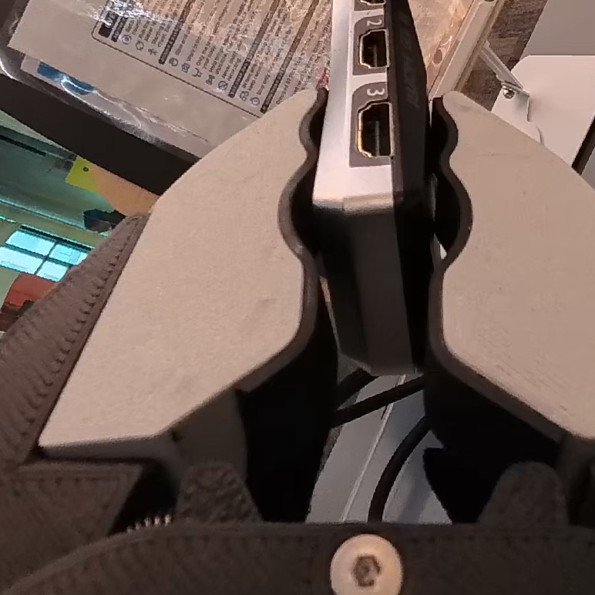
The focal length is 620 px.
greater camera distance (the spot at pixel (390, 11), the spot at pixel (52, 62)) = the spot at pixel (52, 62)
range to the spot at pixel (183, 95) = 45.7 cm
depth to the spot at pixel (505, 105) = 57.9 cm
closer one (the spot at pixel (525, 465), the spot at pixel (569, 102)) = the spot at pixel (525, 465)
